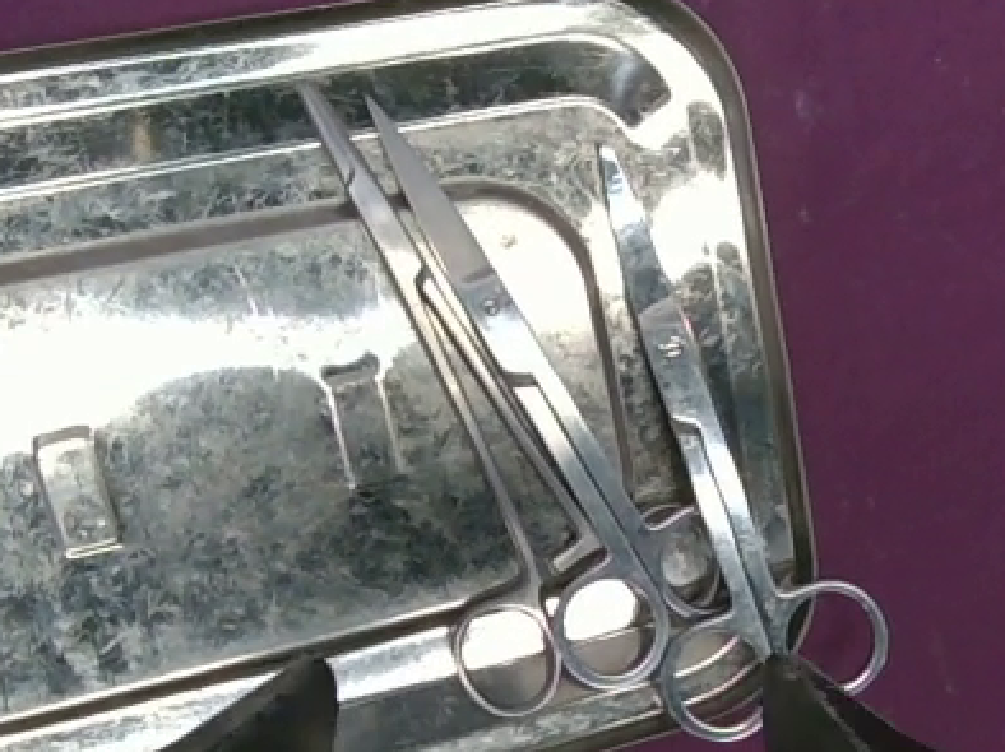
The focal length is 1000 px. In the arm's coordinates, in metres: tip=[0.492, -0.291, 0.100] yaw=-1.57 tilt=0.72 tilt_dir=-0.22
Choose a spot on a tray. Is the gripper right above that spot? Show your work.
Tray: pixel (121, 447)
Spot straight below the gripper: (498, 566)
Error right in the picture: about -0.077 m
Error up in the picture: about 0.028 m
Picture right, in the arm's axes = (cos(yaw), sin(yaw)) = (cos(-1.57), sin(-1.57)) = (0.001, -1.000)
Picture up, in the arm's axes = (-sin(yaw), cos(yaw)) = (1.000, 0.001)
Move = error right * picture right + error up * picture up = -0.077 * (0.001, -1.000) + 0.028 * (1.000, 0.001) = (0.028, 0.077) m
Goal = tip + move = (0.492, -0.291) + (0.028, 0.077) = (0.520, -0.214) m
Length of the move = sqrt(0.028^2 + 0.077^2) = 0.082 m
Lined up (within 0.02 m)? 0.082 >= 0.02, so no
